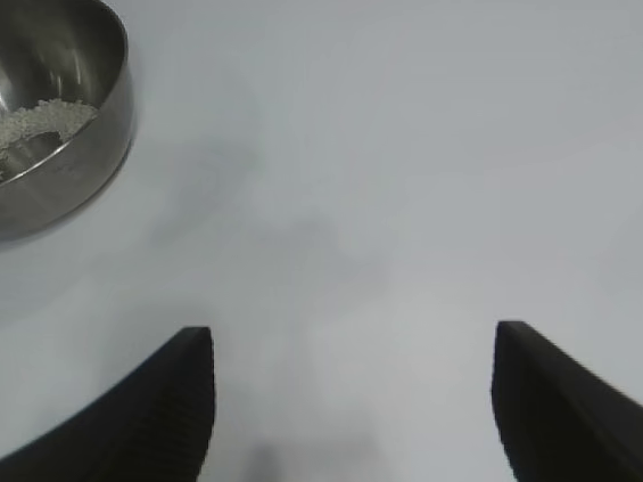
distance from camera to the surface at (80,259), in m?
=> Roughly 0.390 m
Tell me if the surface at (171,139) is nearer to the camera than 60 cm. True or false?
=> True
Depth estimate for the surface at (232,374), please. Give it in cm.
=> Roughly 33.6 cm
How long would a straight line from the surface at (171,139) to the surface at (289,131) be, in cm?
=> Roughly 9.1 cm
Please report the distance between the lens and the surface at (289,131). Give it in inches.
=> Roughly 17.7 in
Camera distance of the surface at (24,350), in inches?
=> Roughly 13.9 in
